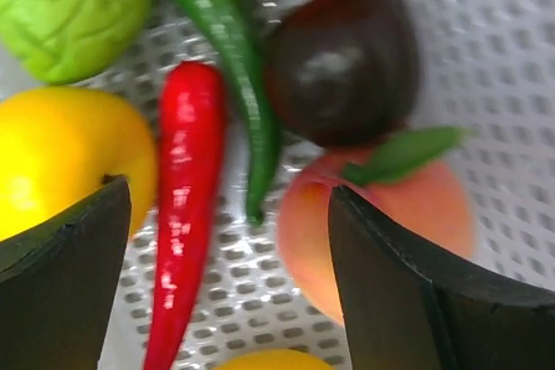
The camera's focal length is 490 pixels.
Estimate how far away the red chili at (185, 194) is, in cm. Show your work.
Real size ~ 14.1 cm
Edges: (171, 365), (197, 62)
Apparent size = sqrt((197 - 171)**2 + (365 - 62)**2) = 304 px
Distance = focal length * real size / apparent size = 490 * 14.1 / 304 = 22.7 cm
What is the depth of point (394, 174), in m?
0.167
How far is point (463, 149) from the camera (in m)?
0.206
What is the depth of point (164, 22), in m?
0.239
